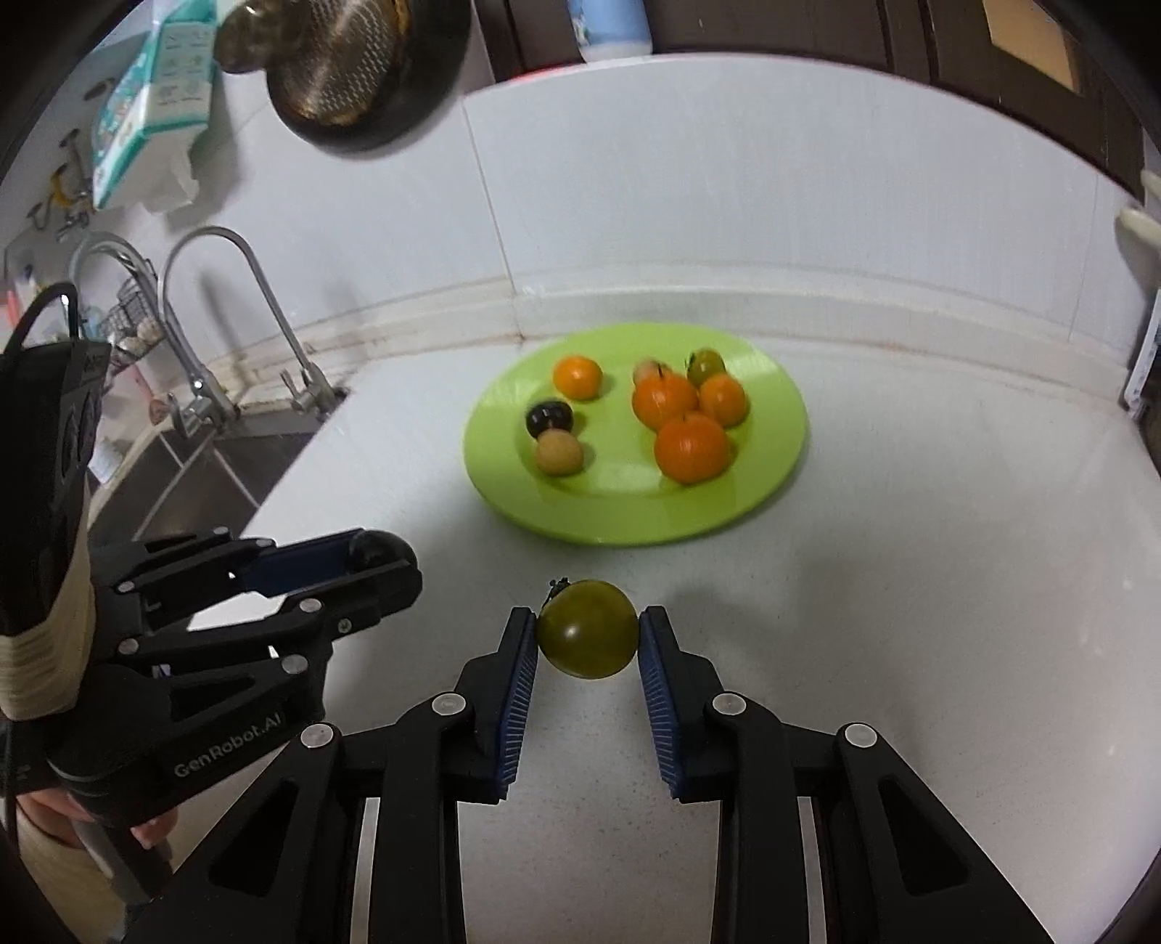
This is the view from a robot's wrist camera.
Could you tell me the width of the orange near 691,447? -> ~3.9 cm
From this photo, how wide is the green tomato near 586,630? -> ~2.7 cm
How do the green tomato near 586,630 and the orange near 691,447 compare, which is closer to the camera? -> The green tomato
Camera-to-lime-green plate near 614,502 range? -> ~23.6 cm
